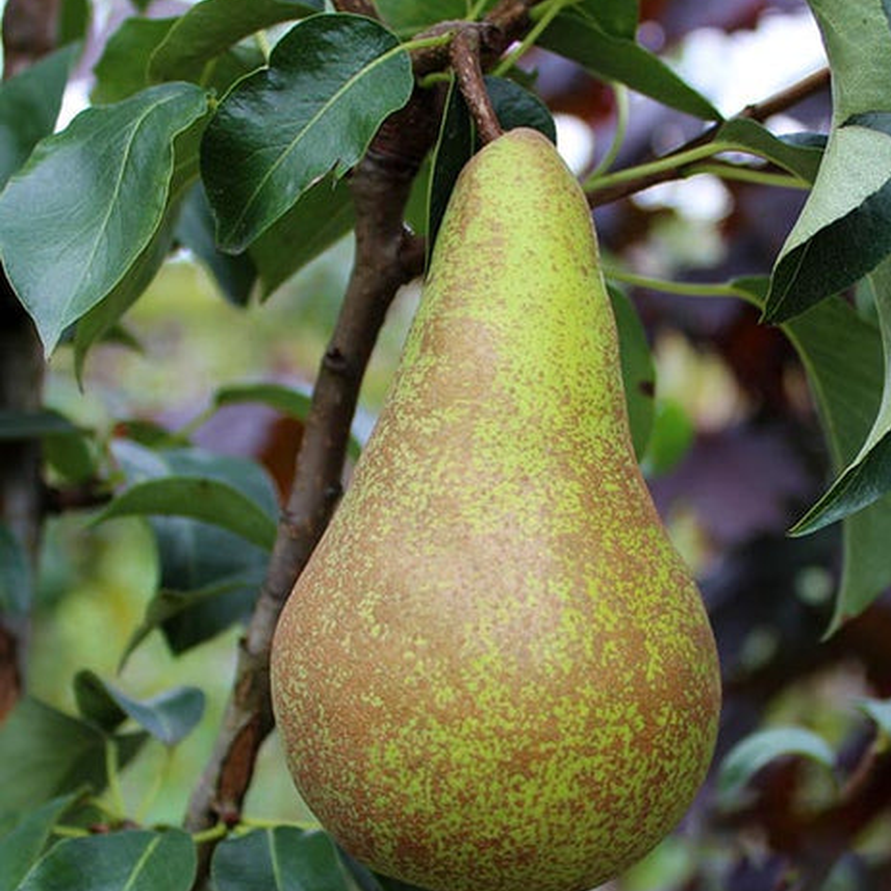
**Question:** What depth would a depth sensor at the camera report for the pear stem near x=474, y=83?
**Answer:** 34.6 cm

**Question:** What depth would a depth sensor at the camera report for the ripe pear near x=503, y=580?
**Answer:** 32.0 cm

**Question:** What depth would a depth sensor at the camera report for the green leaf near x=845, y=430?
**Answer:** 41.4 cm

**Question:** What depth would a depth sensor at the camera report for pixel x=530, y=786?
**Answer:** 31.6 cm

**Question:** What depth would a depth sensor at the camera report for pixel x=410, y=568?
**Answer:** 32.4 cm

**Question:** What depth would a depth sensor at the camera report for pixel x=241, y=738?
**Answer:** 38.8 cm

**Question:** does pixel x=49, y=199 sit further than 20 cm away from the lens
**Answer:** yes

**Question:** How far off is the ripe pear near x=503, y=580 from the pear stem near x=474, y=83?
**Answer:** 8.0 cm

